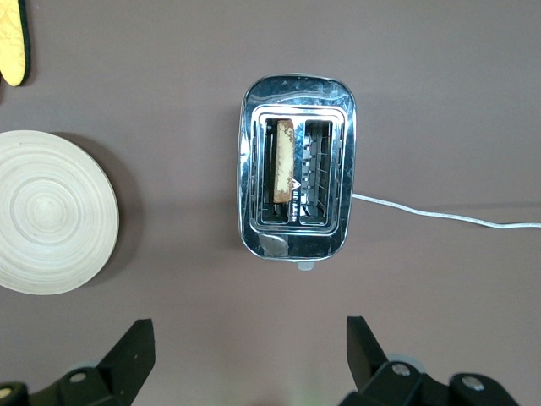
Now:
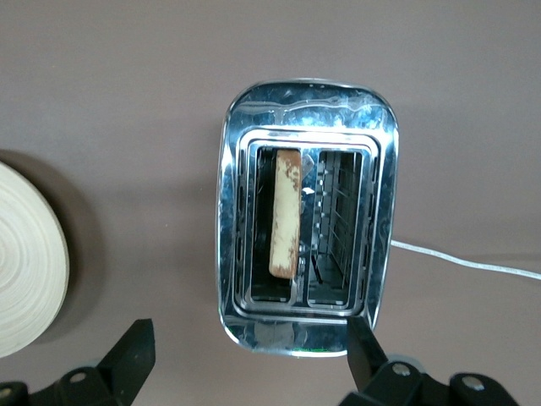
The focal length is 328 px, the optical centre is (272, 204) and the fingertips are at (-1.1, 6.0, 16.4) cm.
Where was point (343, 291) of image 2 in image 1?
[324, 217]
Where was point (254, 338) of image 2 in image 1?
[264, 249]
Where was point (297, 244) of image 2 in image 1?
[292, 177]
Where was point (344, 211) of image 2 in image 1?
[324, 164]
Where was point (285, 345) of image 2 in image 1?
[285, 253]
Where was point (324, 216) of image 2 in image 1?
[311, 173]
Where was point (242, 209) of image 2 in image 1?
[255, 160]
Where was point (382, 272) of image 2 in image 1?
[349, 200]
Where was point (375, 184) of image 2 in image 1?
[342, 141]
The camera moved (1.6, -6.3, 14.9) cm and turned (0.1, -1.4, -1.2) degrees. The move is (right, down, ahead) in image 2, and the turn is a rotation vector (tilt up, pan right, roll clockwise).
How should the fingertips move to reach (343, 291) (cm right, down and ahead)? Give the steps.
Same point in image 1: (324, 217)
Lens distortion: small
Without the rotation = (324, 217) rotated by (-0.1, 1.4, 1.2) degrees = (332, 219)
Shift in y = 219 - 291 = -72 px
Pixels from centre = 219 - 204 = 15 px
Depth = (focal length * move down - pixels from centre * move ahead) / shift = (328 * (-6.3) - 15 * 14.9) / (-72) = (-2066.4 - 223.5) / (-72) = -2289.9 / (-72) = 31.8 cm
Right of the camera = (x - centre x) * depth / focal length = (343 - 272) * 31.8 / 328 = 6.9 cm
Down from the camera = (y - centre y) * depth / focal length = (291 - 204) * 31.8 / 328 = 8.4 cm
From the fingertips = (right, down, depth) - fingertips = (6.9, 8.4, 31.8) - (-1.1, 6.0, 16.4) = (8.0, 2.4, 15.4) cm
Between the fingers? no
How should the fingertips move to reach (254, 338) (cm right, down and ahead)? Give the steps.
Same point in image 1: (264, 249)
Lens distortion: small
Without the rotation = (264, 249) rotated by (-0.1, 1.4, 1.2) degrees = (271, 249)
Shift in y = 249 - 338 = -89 px
Pixels from centre = 249 - 204 = 45 px
Depth = (focal length * move down - pixels from centre * move ahead) / shift = (328 * (-6.3) - 45 * 14.9) / (-89) = (-2066.4 - 670.5) / (-89) = -2736.9 / (-89) = 30.8 cm
Right of the camera = (x - centre x) * depth / focal length = (254 - 272) * 30.8 / 328 = -1.7 cm
Down from the camera = (y - centre y) * depth / focal length = (338 - 204) * 30.8 / 328 = 12.6 cm
From the fingertips = (right, down, depth) - fingertips = (-1.7, 12.6, 30.8) - (-1.1, 6.0, 16.4) = (-0.6, 6.6, 14.4) cm
Between the fingers? no
